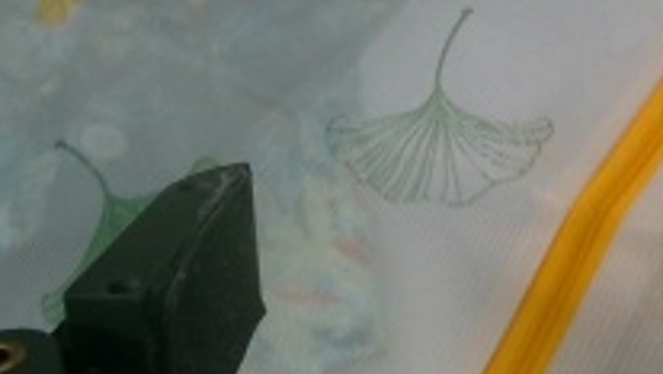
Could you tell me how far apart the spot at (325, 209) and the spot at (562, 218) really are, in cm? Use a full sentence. The vector from the spot at (325, 209) to the spot at (562, 218) has a length of 5.8 centimetres.
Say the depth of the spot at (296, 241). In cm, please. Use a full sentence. The spot at (296, 241) sits 17.2 centimetres from the camera.
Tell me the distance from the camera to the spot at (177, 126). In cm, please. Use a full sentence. Seen from the camera, the spot at (177, 126) lies at a depth of 20.1 centimetres.
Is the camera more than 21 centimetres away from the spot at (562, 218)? Nope
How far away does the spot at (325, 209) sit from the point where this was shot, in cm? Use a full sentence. The range from the camera to the spot at (325, 209) is 17.4 centimetres.
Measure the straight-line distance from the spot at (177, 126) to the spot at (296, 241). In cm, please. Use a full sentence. Measured in 3D, the distance from the spot at (177, 126) to the spot at (296, 241) is 5.4 centimetres.
